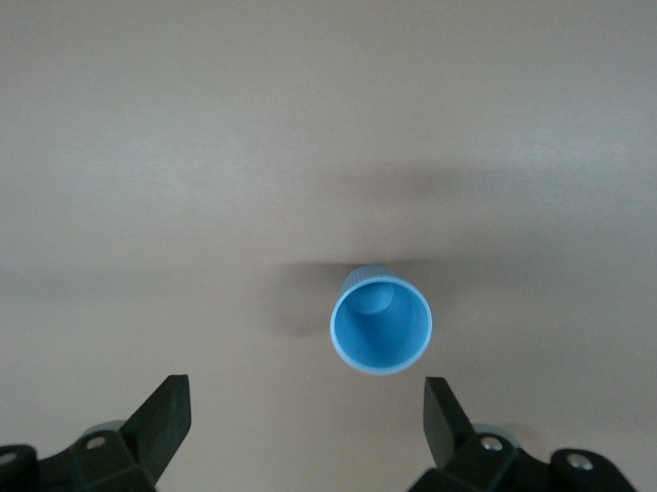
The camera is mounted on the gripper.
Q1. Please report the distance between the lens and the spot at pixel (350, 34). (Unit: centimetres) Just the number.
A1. 37.7

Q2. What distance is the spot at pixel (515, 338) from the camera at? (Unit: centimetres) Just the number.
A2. 43.6

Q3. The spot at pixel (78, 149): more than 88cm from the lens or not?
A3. no

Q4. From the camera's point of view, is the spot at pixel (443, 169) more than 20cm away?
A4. yes

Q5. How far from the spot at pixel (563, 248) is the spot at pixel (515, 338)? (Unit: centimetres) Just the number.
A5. 10.9

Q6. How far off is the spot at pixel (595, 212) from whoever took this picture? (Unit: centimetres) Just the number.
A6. 41.2

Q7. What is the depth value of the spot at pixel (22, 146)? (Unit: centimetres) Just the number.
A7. 39.2

